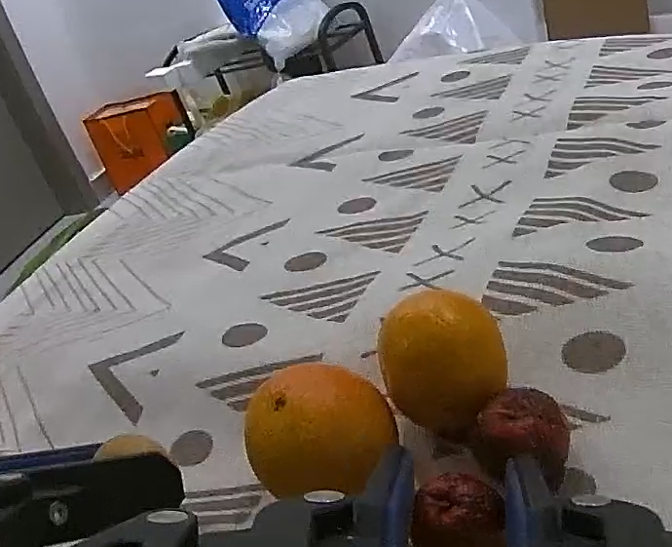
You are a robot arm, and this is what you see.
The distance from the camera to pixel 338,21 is 188.2 cm.
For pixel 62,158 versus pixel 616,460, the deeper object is pixel 62,158.
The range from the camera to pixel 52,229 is 276.3 cm.
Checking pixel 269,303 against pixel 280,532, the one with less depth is pixel 280,532.
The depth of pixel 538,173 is 29.4 cm.
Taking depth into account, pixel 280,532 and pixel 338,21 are 192.8 cm apart.
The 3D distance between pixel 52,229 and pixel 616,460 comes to 287.3 cm.
